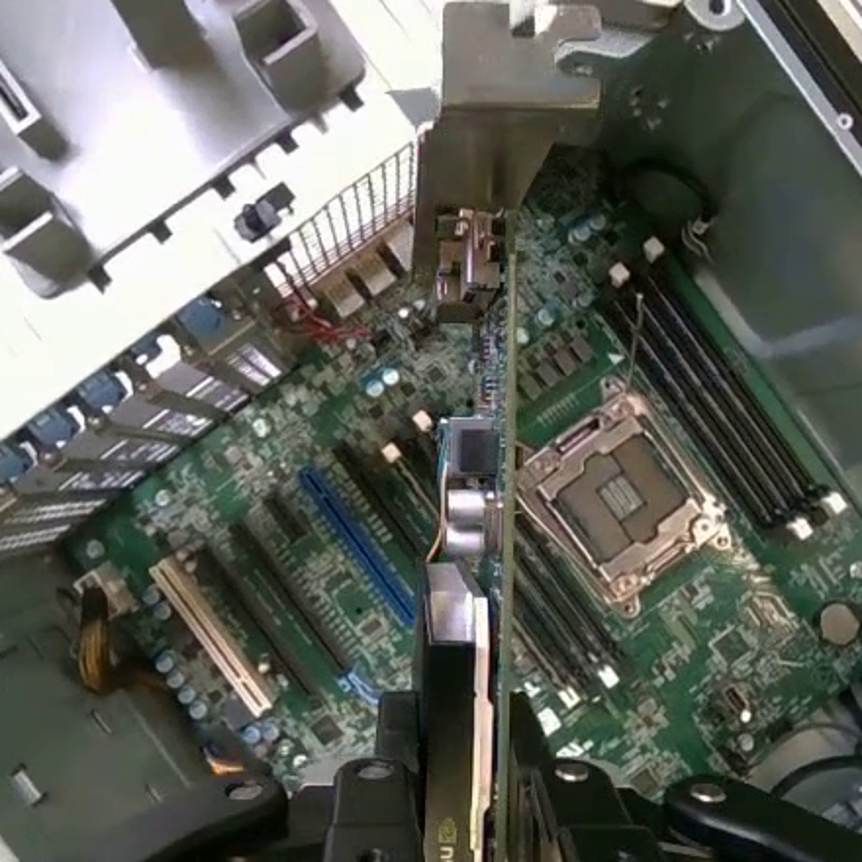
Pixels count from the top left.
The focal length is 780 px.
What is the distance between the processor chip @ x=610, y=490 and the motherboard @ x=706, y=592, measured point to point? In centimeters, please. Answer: My estimate is 6.9 centimeters.
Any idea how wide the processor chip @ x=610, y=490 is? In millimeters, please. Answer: Something like 82 millimeters.
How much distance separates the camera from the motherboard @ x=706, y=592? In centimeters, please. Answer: It's 37.5 centimeters away.
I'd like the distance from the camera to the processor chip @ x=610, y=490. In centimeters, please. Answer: Its depth is about 37.3 centimeters.
